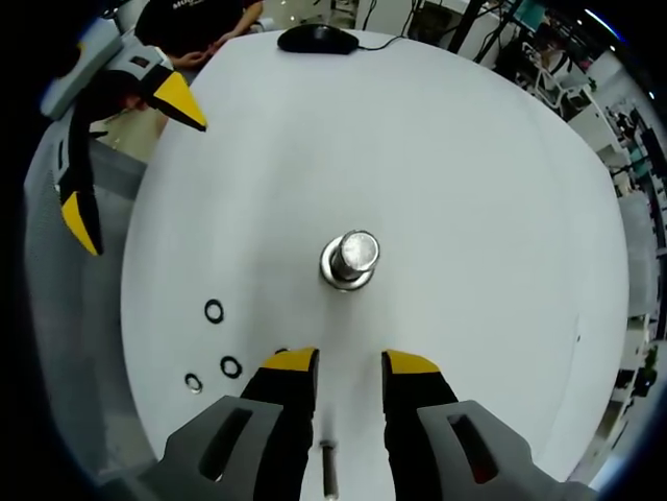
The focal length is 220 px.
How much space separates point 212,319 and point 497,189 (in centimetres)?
29.0

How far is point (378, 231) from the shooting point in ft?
0.54

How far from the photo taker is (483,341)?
0.508 ft

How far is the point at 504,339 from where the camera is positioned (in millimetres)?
156

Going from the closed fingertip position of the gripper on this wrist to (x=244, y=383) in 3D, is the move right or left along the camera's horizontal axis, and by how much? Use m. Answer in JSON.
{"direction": "left", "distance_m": 0.079}

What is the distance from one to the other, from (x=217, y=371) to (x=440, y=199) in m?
0.23

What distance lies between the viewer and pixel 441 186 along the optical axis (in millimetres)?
175

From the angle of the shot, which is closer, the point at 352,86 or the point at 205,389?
the point at 205,389

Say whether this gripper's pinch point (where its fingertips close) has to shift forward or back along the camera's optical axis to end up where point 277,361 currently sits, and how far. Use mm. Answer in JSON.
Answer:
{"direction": "back", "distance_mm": 39}

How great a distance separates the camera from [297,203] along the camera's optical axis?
0.16m

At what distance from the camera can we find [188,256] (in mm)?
151

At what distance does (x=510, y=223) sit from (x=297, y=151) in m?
0.22

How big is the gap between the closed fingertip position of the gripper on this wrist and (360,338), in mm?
27

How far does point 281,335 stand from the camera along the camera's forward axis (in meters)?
0.15

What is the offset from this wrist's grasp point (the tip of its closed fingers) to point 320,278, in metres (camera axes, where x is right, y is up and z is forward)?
(-0.019, 0.045, 0.030)

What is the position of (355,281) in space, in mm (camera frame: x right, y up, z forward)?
(10, -18, 148)

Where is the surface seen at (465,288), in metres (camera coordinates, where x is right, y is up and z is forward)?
(0.103, -0.028, 0.161)

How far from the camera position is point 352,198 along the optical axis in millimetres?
167

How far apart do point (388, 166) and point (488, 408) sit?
0.835 ft

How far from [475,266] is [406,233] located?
7.0 centimetres

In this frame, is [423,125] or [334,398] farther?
[423,125]

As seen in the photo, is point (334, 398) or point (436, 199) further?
point (436, 199)

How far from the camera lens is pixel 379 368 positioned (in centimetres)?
14.7

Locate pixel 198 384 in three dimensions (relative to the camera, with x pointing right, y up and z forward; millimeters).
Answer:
(-120, -109, 133)

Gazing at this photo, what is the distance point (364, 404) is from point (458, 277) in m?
0.13
